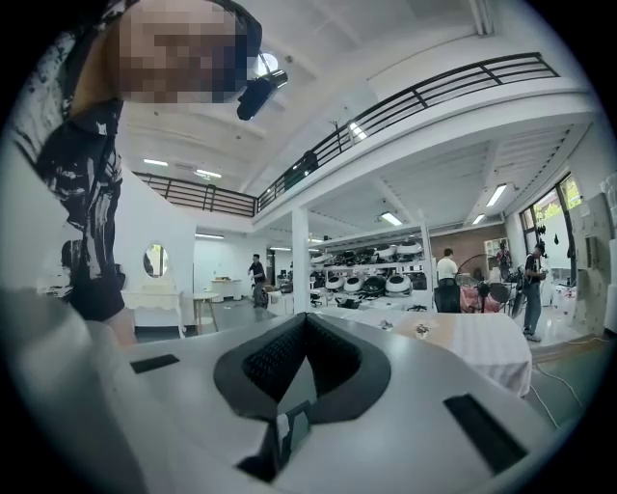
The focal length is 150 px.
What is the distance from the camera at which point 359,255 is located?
2020 mm

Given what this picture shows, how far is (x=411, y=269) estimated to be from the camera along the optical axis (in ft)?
18.089

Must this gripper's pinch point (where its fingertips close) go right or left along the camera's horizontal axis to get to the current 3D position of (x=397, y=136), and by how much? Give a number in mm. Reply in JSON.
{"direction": "right", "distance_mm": 1114}

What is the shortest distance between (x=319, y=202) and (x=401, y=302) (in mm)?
2127

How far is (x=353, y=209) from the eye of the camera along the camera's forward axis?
376.1cm

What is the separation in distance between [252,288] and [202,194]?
3.854 m

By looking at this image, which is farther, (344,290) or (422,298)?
(344,290)

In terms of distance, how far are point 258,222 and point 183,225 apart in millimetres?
2331

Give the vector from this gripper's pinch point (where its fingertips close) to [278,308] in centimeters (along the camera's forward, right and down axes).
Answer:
(366.1, -81.8, 170.1)

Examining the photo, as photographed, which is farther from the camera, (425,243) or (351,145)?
(351,145)

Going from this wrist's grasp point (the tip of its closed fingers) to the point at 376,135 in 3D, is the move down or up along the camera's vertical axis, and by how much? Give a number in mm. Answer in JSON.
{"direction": "up", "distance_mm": 1489}

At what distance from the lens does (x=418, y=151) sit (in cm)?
127.9

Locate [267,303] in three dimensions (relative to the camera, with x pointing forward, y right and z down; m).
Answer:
(4.331, -1.285, 1.868)

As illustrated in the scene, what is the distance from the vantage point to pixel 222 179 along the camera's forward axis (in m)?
6.675

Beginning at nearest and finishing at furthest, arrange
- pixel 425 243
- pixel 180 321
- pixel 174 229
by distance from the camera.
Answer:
pixel 425 243 < pixel 180 321 < pixel 174 229

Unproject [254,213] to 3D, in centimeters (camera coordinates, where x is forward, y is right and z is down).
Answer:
(497.4, -193.5, -109.1)

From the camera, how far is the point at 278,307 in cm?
379.6

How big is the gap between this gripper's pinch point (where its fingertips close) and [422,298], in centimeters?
188.6

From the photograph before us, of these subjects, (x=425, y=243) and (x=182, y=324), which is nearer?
(x=425, y=243)

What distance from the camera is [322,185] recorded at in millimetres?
2418

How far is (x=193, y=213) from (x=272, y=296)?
3.365m

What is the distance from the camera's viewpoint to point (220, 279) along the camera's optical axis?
4.683m

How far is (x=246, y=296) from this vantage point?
17.128 ft

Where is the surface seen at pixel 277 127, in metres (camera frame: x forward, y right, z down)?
(4.328, -1.105, -4.141)

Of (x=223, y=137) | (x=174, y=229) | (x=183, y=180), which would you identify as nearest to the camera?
(x=174, y=229)

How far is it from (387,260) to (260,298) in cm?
405.2

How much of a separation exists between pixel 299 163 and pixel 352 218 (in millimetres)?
2269
